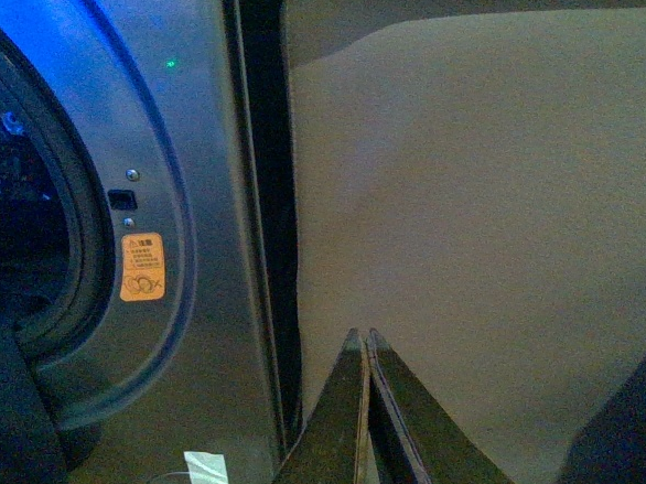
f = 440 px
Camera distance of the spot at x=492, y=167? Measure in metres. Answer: 0.274 metres
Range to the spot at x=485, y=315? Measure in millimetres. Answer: 337 millimetres
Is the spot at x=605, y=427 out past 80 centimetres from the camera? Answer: no
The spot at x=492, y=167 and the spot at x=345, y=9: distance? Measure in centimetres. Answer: 12.8 centimetres
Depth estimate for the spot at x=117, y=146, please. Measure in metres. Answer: 0.265 metres
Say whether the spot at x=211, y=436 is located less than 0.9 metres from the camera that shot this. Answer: yes
